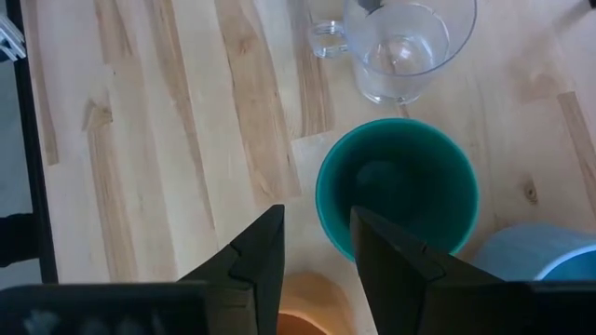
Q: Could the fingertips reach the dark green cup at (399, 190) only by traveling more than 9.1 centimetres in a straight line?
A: yes
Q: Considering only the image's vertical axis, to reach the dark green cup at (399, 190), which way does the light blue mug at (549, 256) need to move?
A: up
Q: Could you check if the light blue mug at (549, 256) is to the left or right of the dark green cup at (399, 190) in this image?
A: right
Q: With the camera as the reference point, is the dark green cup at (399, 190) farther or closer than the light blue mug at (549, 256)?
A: farther
